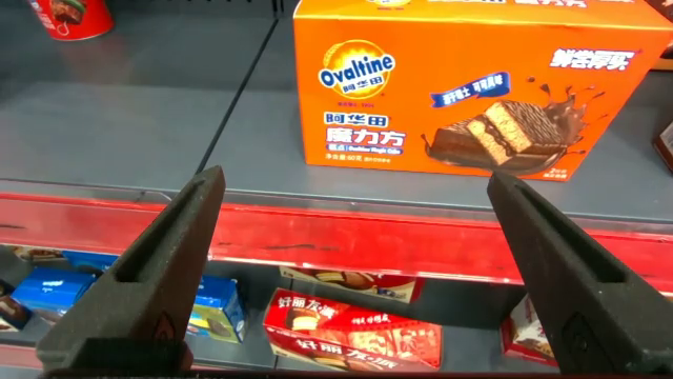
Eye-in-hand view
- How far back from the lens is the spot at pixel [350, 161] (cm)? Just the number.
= 23.3
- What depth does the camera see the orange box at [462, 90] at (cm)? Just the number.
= 18.6
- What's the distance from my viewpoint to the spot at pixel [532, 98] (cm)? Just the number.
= 18.5
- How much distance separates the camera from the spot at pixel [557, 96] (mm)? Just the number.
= 182
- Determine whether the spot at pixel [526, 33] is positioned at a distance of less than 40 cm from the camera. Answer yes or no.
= Yes
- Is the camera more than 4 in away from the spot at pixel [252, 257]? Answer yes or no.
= Yes
